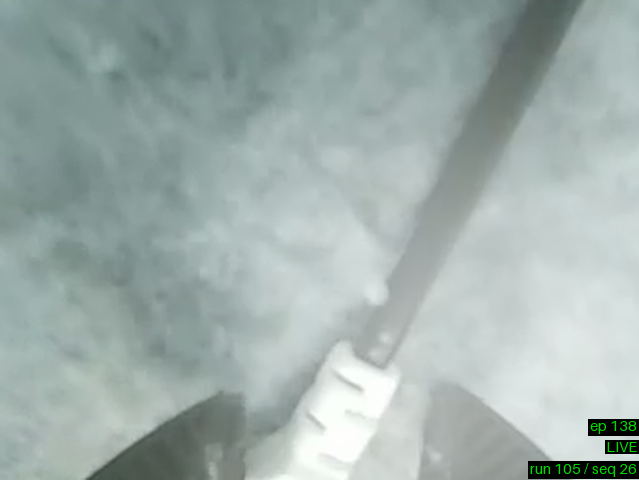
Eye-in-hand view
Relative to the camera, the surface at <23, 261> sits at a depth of 0.111 metres.
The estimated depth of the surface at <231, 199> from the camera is 0.107 metres.
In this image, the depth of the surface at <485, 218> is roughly 0.108 metres.
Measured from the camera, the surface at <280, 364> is 0.116 metres away.
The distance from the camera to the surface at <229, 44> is 0.099 metres.
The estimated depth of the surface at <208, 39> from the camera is 0.099 metres.
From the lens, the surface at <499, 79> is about 0.101 metres away.
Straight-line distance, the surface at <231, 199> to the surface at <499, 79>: 0.035 metres.
